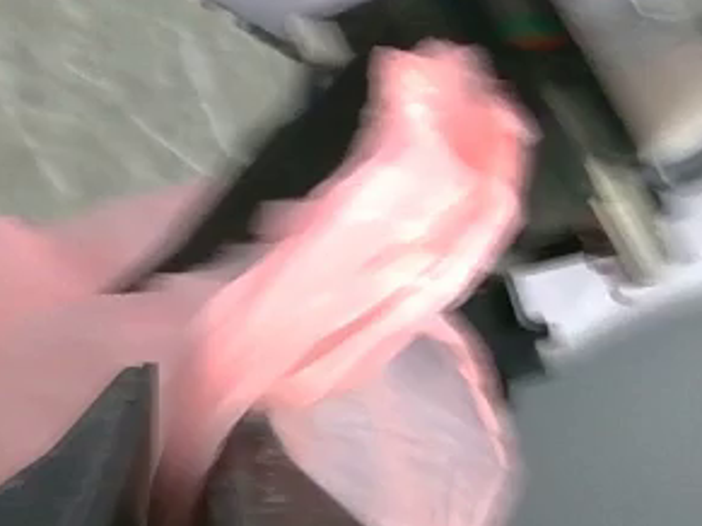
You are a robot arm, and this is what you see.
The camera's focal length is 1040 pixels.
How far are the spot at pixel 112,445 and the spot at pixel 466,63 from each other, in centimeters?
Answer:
10.5 cm
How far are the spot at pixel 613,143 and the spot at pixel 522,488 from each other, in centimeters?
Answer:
53.6 cm
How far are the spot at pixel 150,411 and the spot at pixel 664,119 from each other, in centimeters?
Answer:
10.2 cm
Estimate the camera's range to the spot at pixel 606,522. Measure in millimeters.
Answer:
741 mm
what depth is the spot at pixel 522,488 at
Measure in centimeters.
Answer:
69.7 cm
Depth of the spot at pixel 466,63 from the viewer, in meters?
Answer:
0.186 m
